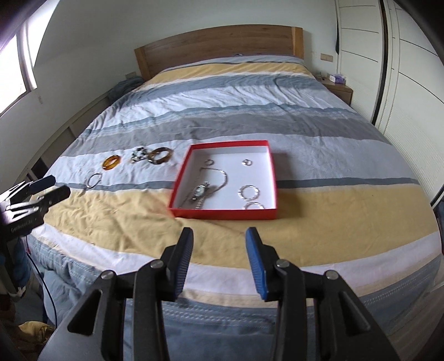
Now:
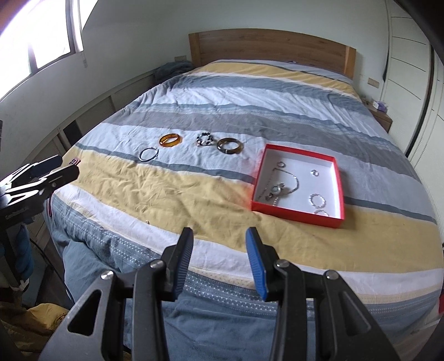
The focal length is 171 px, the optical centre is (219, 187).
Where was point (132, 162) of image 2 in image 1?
[81, 190]
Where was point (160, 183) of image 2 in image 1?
[100, 206]
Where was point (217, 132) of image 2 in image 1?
[151, 144]
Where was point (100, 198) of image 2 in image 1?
[60, 229]
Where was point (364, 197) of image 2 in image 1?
[312, 175]
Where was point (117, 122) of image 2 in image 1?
[72, 153]
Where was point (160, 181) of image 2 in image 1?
[100, 204]
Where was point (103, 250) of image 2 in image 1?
[64, 273]
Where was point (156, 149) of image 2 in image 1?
[100, 174]
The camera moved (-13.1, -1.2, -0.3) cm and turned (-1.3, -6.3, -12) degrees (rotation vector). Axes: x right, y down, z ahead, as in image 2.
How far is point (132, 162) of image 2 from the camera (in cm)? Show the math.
Same point in image 1: (81, 190)
Lens distortion: too large to triangulate
Depth ≈ 49.4 cm
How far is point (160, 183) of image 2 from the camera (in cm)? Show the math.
Same point in image 1: (100, 206)
Lens distortion: too large to triangulate
Depth ≈ 42.0 cm
